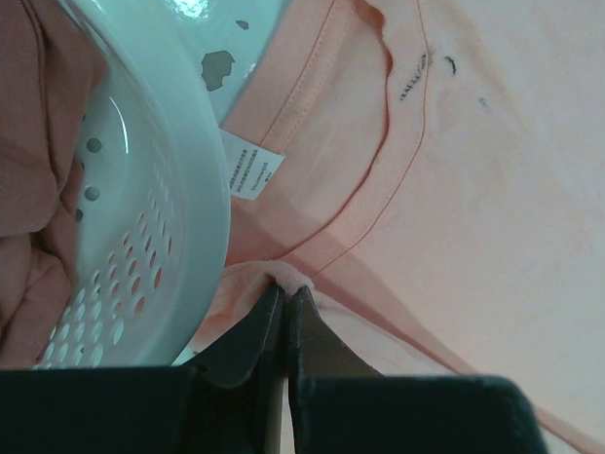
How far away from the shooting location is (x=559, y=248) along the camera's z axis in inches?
10.11

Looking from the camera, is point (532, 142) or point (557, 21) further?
point (532, 142)

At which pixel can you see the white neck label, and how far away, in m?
(251, 167), 0.178 m

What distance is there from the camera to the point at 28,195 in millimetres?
121

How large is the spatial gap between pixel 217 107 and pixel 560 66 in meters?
0.18

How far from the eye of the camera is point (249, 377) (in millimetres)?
64

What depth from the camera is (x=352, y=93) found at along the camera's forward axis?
176mm

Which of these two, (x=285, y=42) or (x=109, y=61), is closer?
(x=109, y=61)

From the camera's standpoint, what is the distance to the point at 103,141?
0.15m

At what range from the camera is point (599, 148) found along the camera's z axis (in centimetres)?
22.9

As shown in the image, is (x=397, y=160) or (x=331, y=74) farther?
(x=397, y=160)

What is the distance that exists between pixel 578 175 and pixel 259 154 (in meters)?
0.20

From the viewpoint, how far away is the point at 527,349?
0.965ft

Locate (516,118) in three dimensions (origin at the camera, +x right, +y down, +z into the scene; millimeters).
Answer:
(118, -60, 205)

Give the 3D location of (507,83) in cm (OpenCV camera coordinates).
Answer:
(10.7, -7.5, 19.5)

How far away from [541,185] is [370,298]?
0.13 metres

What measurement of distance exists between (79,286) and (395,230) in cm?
15.8

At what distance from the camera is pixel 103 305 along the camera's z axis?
145 mm
